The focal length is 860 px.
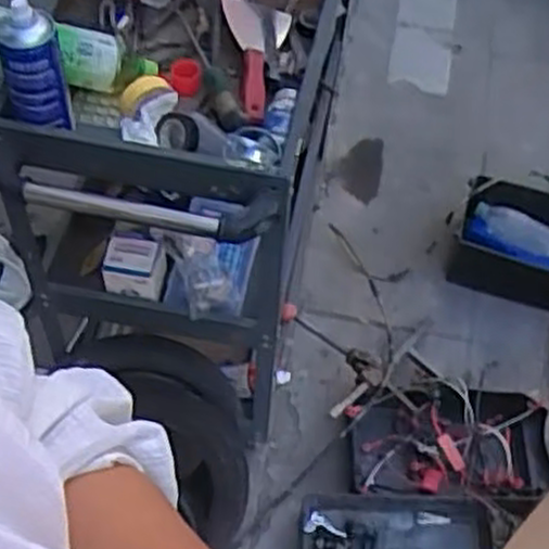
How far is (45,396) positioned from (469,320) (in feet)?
4.922

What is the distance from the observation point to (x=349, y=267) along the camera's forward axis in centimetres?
180.2

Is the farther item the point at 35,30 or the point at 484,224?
the point at 484,224

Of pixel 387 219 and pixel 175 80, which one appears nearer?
pixel 175 80

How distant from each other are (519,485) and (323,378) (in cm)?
41.7

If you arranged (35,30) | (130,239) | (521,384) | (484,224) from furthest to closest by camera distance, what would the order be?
(484,224) → (521,384) → (130,239) → (35,30)

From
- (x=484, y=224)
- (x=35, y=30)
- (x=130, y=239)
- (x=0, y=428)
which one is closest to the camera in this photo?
(x=0, y=428)

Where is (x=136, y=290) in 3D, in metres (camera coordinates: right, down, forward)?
(-0.195, 0.023, 1.211)

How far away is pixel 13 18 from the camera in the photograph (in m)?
0.917

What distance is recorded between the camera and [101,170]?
3.329 ft

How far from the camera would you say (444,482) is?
153.0cm

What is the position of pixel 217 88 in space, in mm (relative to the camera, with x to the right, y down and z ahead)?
(-71, -229, 1103)

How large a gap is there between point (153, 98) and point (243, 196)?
0.550ft

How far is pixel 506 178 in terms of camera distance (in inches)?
73.65

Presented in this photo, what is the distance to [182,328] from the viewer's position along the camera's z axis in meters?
1.234

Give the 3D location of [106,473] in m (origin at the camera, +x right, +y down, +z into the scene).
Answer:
(-0.071, 0.084, 0.355)

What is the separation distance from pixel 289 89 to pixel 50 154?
11.54 inches

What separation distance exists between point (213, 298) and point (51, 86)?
387 mm

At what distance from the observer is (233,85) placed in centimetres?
111.4

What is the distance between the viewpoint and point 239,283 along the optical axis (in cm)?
126.1

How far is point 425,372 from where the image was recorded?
1635 millimetres

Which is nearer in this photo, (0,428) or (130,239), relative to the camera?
(0,428)

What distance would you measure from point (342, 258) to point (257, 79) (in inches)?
29.97
